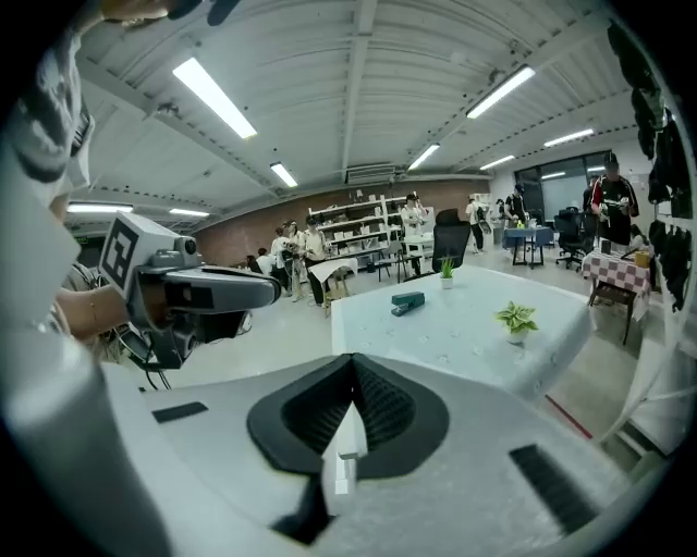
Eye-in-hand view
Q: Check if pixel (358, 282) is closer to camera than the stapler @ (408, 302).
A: no
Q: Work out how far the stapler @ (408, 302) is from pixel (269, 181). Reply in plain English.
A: Close to 15.5 ft.
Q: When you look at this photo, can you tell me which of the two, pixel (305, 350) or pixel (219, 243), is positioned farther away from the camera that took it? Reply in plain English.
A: It's pixel (219, 243).
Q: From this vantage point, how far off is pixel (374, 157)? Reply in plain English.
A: That's 11.8 ft.
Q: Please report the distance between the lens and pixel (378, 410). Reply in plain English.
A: 0.2 ft from the camera.
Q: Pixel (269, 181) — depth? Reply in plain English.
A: Somewhere near 12.2 ft.
